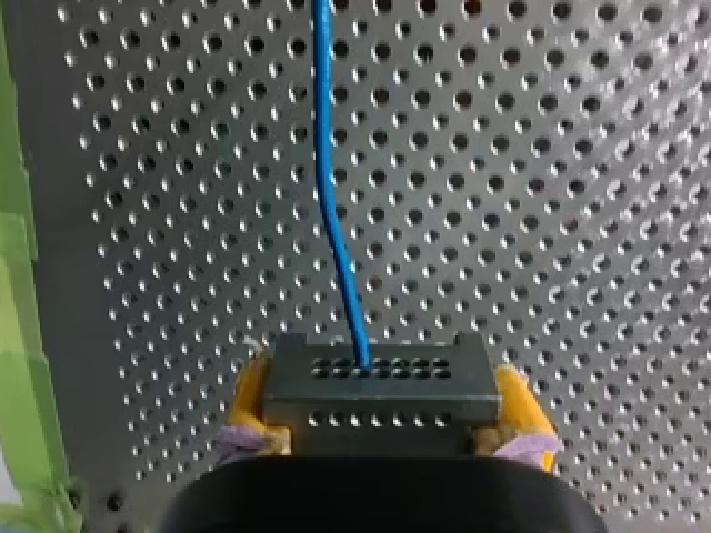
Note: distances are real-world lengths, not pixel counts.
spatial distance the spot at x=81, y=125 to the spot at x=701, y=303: 334 millimeters
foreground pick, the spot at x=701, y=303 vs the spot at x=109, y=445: The spot at x=701, y=303
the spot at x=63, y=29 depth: 326 millimeters
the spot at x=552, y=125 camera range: 321 millimeters
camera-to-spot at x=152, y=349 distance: 400 millimeters
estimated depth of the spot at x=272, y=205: 353 millimeters
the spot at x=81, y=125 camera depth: 345 millimeters
